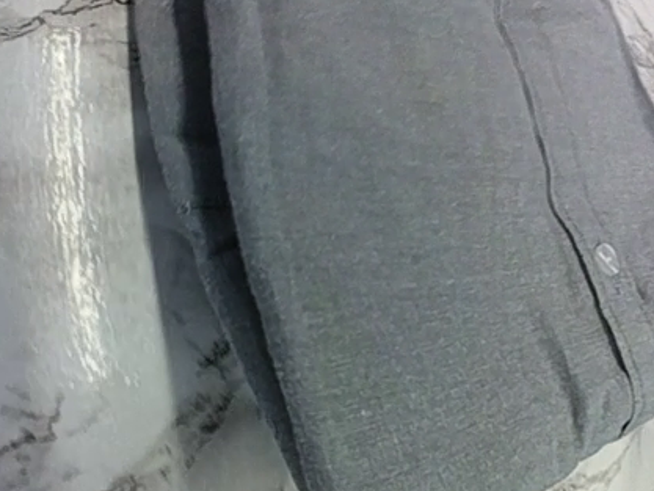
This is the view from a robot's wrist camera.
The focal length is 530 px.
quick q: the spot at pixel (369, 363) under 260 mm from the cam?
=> yes
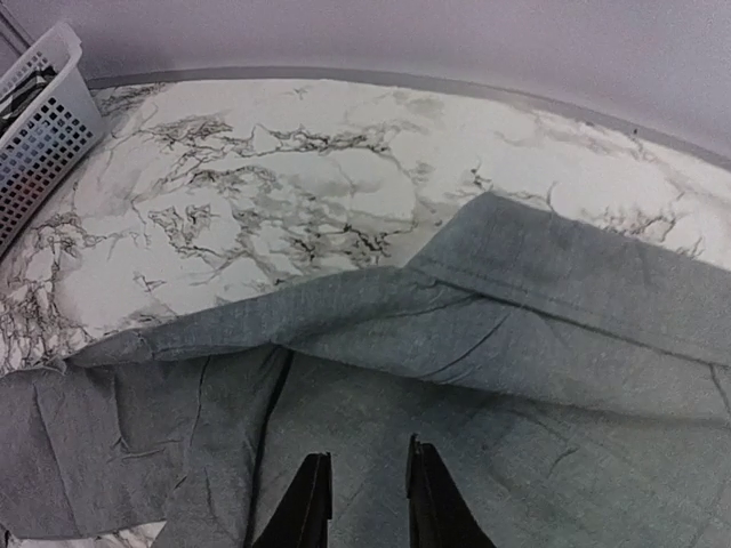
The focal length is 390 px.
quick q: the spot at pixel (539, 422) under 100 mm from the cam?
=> no
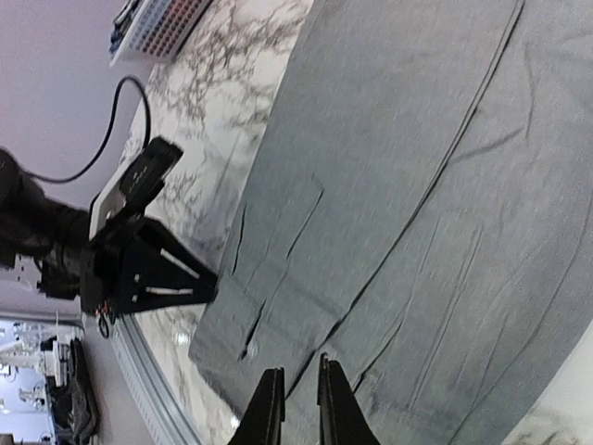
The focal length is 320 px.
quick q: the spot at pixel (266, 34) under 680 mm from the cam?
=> yes
